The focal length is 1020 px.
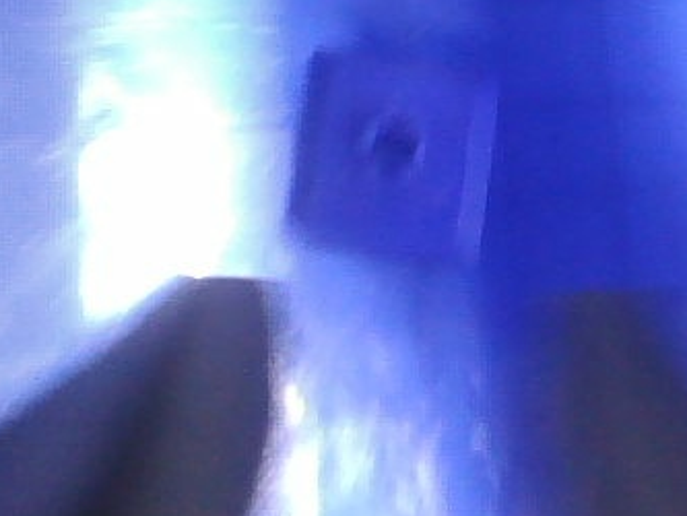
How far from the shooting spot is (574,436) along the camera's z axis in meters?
0.10

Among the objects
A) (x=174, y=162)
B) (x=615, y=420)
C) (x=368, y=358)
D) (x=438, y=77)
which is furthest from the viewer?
(x=174, y=162)

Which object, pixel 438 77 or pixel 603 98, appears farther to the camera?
pixel 603 98

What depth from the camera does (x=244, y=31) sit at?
29.5cm

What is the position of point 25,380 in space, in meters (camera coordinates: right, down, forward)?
(-0.083, 0.031, 0.279)

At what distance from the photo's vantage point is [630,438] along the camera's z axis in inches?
3.47

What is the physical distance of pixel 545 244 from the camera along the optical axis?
29.0 centimetres

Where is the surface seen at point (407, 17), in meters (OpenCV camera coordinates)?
(0.019, -0.071, 0.295)

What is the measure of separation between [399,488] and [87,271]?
0.10 metres

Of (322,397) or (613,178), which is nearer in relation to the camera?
(322,397)

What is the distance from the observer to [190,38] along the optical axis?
0.965ft

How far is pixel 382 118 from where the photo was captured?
0.22 m

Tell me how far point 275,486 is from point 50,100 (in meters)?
0.13

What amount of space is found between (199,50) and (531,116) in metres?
0.10

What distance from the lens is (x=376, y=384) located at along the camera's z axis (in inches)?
10.46

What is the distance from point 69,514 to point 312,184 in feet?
0.50

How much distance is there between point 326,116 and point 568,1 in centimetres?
11.3

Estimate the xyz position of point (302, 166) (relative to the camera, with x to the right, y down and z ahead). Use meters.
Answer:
(-0.009, -0.020, 0.219)

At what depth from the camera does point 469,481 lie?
279 millimetres

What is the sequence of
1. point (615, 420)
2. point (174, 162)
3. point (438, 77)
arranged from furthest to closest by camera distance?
1. point (174, 162)
2. point (438, 77)
3. point (615, 420)

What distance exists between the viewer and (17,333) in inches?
11.13

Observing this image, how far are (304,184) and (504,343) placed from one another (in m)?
0.09

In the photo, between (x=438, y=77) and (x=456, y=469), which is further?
(x=456, y=469)
